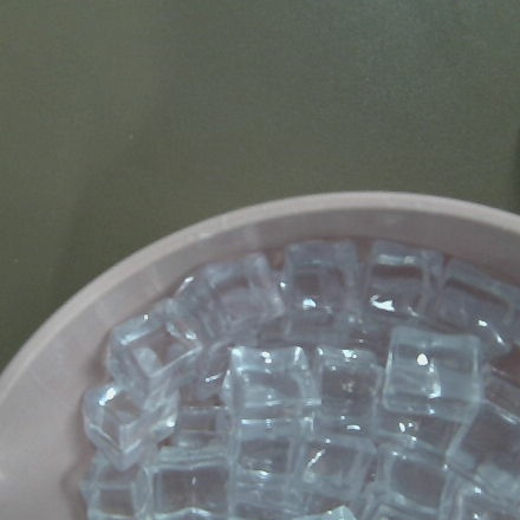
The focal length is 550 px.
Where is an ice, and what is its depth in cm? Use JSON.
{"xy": [433, 378], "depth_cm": 15.6}
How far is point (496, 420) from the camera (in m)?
0.155
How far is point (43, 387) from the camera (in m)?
0.139
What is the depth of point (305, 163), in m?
0.212
